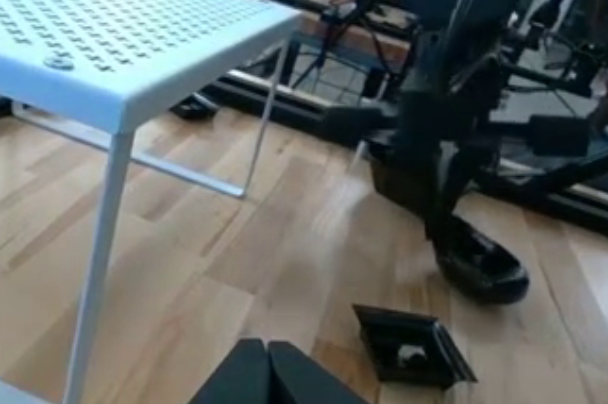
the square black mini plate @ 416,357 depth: 36 centimeters
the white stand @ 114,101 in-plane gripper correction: left: 4 centimeters; up: 4 centimeters
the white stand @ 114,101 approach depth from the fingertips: 9 centimeters
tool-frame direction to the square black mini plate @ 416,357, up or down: down
